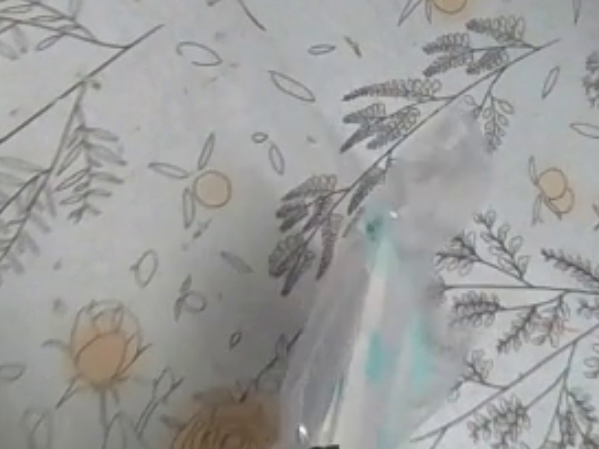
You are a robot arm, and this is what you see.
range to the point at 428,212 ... 257 mm.
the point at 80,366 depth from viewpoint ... 220 mm.
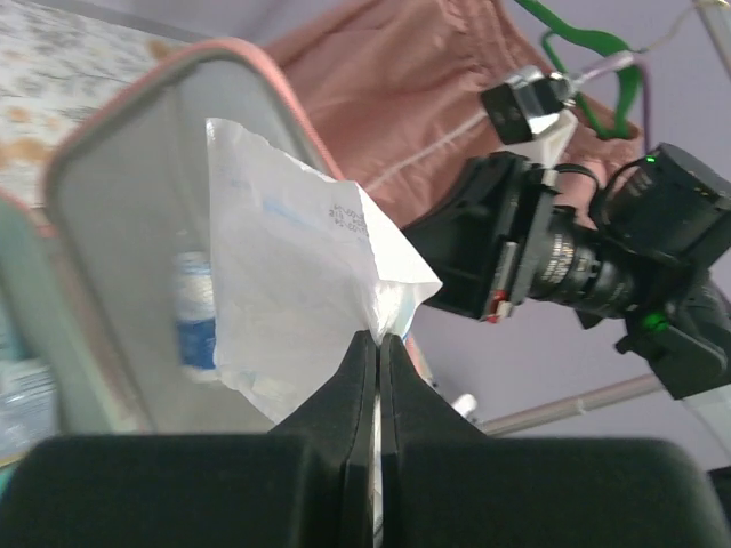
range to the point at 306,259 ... 152 mm.
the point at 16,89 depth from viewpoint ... 483 mm.
